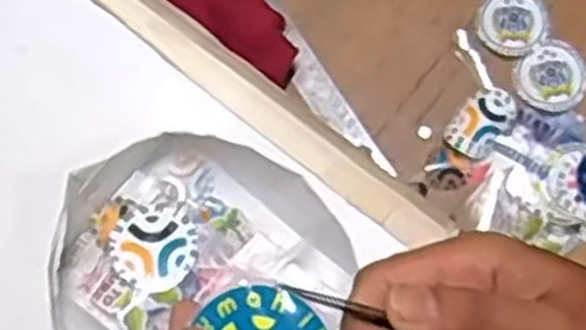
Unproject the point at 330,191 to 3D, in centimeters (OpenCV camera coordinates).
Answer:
(2.4, 1.7, 58.5)

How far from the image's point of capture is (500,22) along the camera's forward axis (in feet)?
2.535

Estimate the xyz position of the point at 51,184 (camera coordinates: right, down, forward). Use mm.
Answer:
(-158, 12, 602)

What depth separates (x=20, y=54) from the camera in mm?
613

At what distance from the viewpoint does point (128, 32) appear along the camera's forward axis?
611mm

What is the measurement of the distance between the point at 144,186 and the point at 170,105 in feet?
0.191

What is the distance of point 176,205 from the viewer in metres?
0.581

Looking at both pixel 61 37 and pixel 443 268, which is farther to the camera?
pixel 61 37

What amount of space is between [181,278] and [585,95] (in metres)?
0.385

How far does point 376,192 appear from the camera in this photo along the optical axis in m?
0.587

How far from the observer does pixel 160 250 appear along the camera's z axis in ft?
1.848

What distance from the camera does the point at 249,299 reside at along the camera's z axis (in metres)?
0.315

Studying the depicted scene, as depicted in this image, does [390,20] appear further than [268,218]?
Yes

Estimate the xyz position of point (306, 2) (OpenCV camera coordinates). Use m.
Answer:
(0.012, -0.137, 0.779)

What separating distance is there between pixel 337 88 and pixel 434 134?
0.089 metres

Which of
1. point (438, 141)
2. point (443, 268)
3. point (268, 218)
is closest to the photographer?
point (443, 268)

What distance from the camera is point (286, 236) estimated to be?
1.893 feet

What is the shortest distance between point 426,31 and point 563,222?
195 mm

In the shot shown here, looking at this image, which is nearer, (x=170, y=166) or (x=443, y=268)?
(x=443, y=268)

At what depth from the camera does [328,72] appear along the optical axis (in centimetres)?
77.5

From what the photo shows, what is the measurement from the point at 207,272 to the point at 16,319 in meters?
0.129

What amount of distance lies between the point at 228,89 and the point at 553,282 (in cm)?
30.8

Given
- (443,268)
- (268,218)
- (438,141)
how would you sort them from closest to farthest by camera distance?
1. (443,268)
2. (268,218)
3. (438,141)
